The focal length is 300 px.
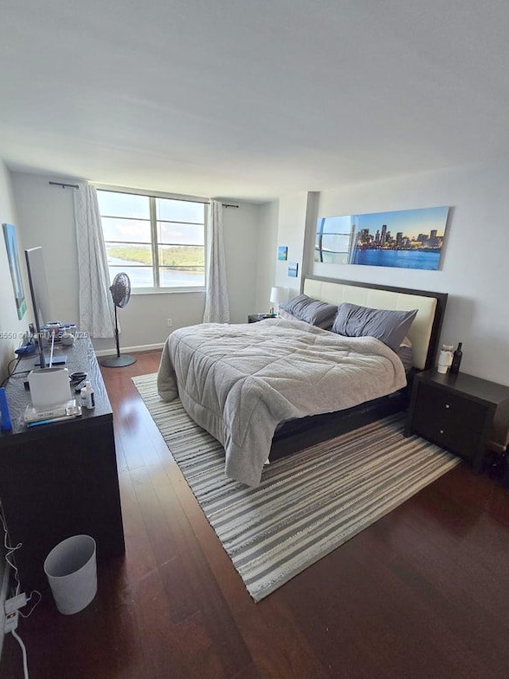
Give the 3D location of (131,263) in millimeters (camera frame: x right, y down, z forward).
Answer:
(-1819, -1117, 4438)

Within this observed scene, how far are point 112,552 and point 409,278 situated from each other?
323 centimetres

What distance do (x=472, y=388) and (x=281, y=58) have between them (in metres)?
2.45

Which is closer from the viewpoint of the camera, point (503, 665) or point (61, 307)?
point (503, 665)

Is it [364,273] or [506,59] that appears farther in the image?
[364,273]

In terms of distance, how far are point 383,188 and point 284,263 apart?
1735mm

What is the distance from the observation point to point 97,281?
401 centimetres

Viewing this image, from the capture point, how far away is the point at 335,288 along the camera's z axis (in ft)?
12.2

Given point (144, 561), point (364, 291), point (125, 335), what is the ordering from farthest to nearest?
point (125, 335)
point (364, 291)
point (144, 561)

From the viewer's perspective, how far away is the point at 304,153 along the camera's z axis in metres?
2.45

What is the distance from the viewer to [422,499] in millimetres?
2014

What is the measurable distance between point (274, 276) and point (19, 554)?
14.1 ft

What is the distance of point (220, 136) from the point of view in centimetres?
213

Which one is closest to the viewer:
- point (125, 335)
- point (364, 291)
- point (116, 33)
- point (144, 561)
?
point (116, 33)

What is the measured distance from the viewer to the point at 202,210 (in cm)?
477

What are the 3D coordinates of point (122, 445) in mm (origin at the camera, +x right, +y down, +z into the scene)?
(-1064, 853, 2445)

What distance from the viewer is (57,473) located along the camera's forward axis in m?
1.34

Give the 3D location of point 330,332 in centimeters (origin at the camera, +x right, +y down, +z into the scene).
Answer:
(82, -8, 330)

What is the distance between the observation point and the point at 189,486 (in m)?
2.04

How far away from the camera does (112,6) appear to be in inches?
38.7

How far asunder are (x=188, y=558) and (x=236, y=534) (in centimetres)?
28

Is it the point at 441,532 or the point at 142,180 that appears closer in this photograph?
the point at 441,532

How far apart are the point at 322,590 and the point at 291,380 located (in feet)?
3.65
